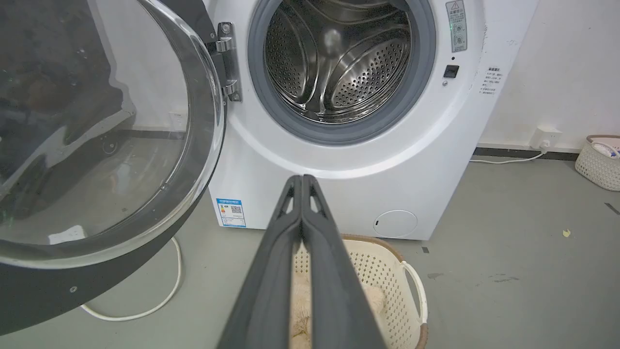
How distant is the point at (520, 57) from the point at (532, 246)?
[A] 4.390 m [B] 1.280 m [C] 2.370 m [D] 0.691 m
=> D
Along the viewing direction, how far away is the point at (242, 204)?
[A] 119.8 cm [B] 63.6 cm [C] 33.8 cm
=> B
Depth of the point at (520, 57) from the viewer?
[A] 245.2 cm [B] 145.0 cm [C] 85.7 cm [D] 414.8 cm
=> C
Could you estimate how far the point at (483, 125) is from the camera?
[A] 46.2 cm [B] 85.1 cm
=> A
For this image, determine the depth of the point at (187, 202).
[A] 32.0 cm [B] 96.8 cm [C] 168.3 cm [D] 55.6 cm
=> A
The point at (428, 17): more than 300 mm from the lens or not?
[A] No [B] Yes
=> B
